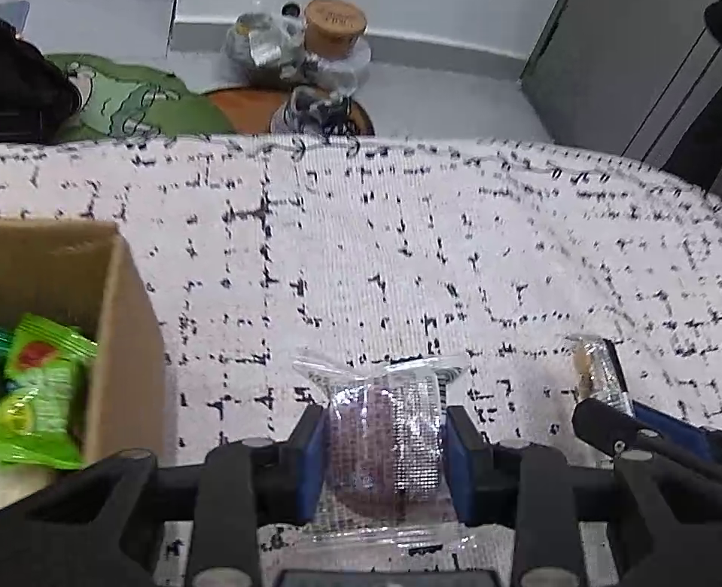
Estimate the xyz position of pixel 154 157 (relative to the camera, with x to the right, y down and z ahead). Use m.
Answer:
(-0.123, -0.080, 0.308)

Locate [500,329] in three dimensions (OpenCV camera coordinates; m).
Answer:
(0.074, 0.019, 0.290)

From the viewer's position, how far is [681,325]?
318 mm

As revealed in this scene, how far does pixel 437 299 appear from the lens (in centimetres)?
29.1

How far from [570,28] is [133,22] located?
3.523 feet

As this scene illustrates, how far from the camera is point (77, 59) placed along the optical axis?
104.9 centimetres

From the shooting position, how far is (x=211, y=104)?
3.421ft

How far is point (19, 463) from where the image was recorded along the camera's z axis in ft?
0.523

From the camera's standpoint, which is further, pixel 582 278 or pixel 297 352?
pixel 582 278

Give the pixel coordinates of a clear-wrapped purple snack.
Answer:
(384,438)

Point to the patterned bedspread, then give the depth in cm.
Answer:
(467, 250), 31.7 cm

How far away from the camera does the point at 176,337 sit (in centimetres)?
25.5

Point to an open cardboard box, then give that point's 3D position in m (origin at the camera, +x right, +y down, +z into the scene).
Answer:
[120, 325], at (-0.072, 0.010, 0.157)

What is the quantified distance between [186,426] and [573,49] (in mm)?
1301

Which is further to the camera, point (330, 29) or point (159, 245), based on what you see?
point (330, 29)

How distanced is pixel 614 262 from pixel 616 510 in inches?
11.22

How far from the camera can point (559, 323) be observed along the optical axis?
0.963ft

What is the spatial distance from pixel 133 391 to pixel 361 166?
0.215 metres

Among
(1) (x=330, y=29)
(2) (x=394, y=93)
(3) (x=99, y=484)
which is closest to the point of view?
(3) (x=99, y=484)

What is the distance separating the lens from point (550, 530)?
0.234 feet
